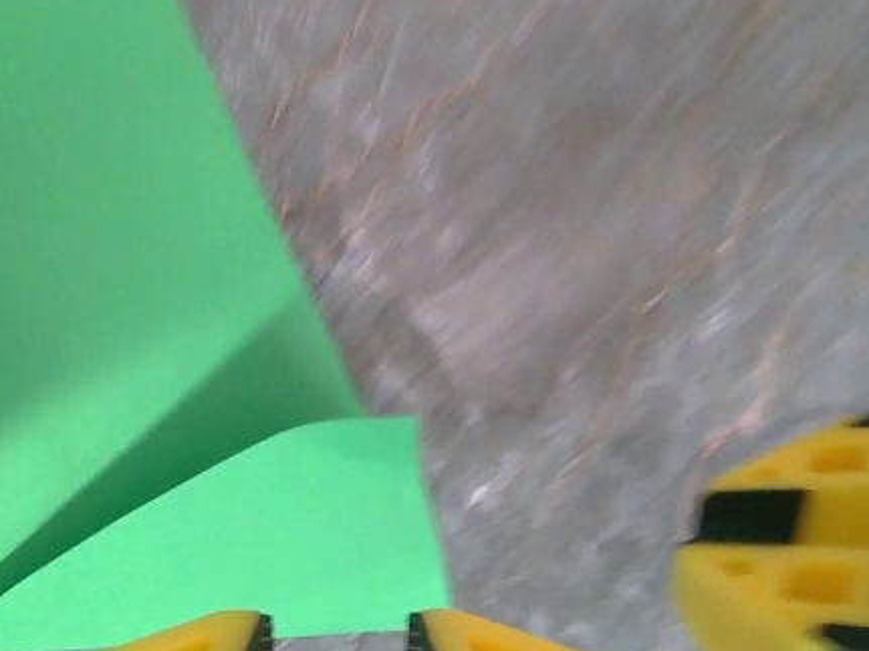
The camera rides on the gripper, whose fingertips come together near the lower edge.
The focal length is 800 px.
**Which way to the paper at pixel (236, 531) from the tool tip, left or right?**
Left.

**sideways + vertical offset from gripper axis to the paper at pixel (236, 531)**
0.021 m to the left, 0.031 m down.

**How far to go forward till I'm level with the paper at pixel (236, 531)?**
0.060 m.

